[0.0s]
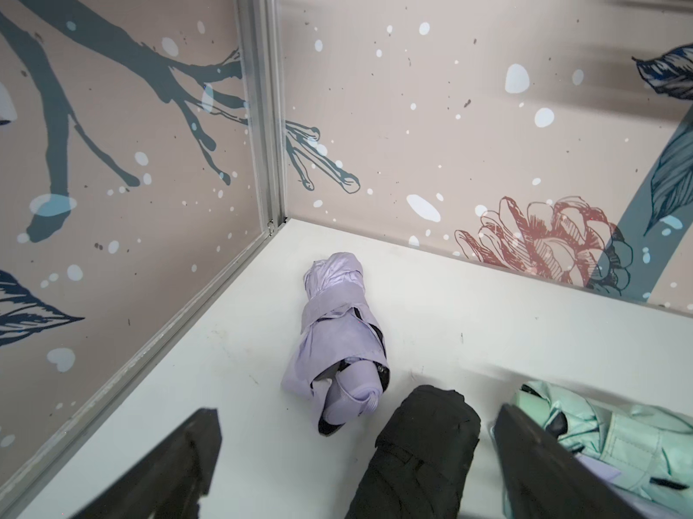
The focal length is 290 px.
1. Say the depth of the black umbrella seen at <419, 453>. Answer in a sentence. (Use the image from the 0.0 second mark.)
The camera is separated from the black umbrella seen at <419, 453> by 210 mm.
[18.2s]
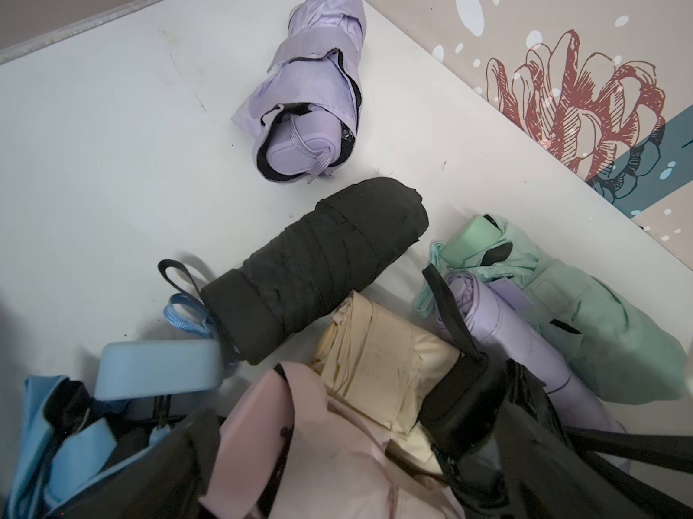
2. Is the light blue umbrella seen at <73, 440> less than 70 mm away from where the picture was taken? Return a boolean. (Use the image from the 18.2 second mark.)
false
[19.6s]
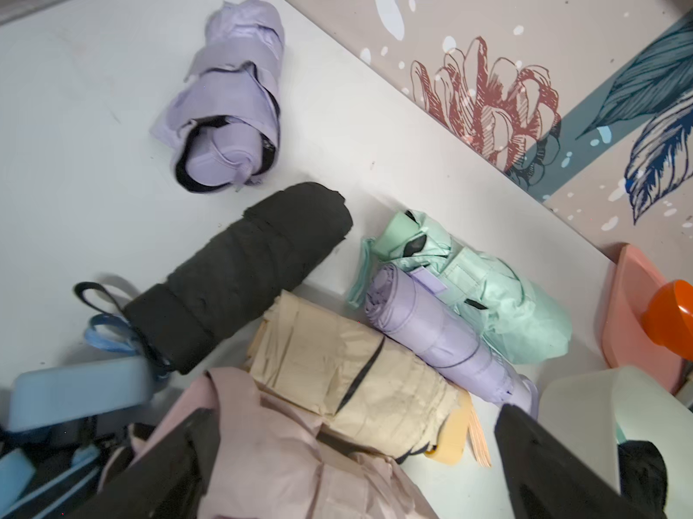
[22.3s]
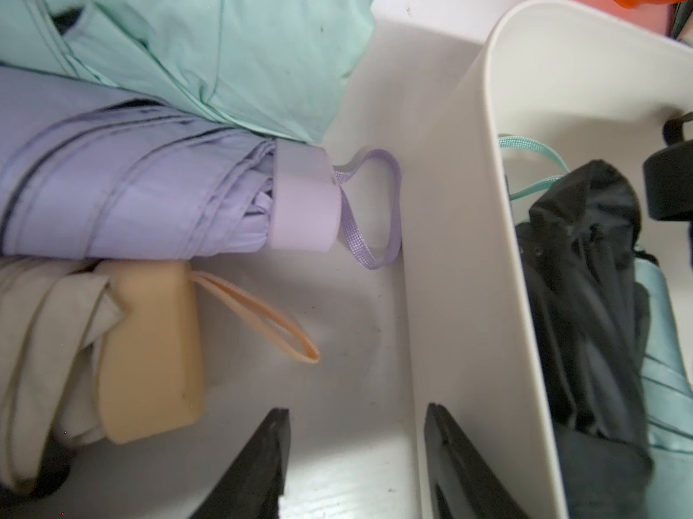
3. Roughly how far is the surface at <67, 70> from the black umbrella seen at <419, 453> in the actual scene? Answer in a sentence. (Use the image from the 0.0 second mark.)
The segment joining the surface at <67, 70> and the black umbrella seen at <419, 453> has a length of 388 mm.
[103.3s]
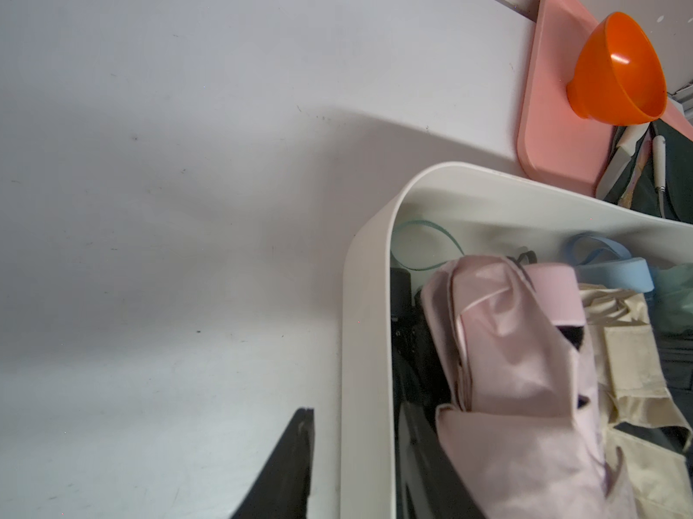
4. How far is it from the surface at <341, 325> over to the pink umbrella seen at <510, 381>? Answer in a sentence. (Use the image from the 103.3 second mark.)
The Euclidean distance from the surface at <341, 325> to the pink umbrella seen at <510, 381> measures 103 mm.
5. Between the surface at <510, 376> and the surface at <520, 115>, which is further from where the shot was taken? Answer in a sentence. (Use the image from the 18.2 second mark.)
Measured from the camera, the farther of the surface at <520, 115> and the surface at <510, 376> is the surface at <520, 115>.
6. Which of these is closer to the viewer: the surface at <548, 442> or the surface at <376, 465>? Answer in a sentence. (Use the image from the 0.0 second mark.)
Of the surface at <548, 442> and the surface at <376, 465>, the lower depth value goes to the surface at <548, 442>.
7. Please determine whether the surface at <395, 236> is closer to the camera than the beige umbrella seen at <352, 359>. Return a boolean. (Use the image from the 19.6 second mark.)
false
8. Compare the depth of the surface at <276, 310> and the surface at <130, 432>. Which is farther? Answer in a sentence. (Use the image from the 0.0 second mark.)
Measured from the camera, the farther of the surface at <276, 310> and the surface at <130, 432> is the surface at <276, 310>.
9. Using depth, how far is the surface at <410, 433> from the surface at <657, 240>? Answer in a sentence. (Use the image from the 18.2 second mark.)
Measured in 3D, the distance from the surface at <410, 433> to the surface at <657, 240> is 531 mm.
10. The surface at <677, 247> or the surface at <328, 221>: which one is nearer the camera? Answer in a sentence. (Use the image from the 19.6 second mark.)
Looking at the surface at <677, 247> and the surface at <328, 221>, the camera sits closer to the surface at <328, 221>.
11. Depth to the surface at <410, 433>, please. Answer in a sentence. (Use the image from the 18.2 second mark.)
Looking through the camera, the surface at <410, 433> is about 162 mm away.
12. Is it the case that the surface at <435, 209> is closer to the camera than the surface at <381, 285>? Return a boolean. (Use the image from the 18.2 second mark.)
false
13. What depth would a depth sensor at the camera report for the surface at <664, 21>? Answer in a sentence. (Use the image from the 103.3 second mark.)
From the look of it, the surface at <664, 21> is 398 mm from the camera.
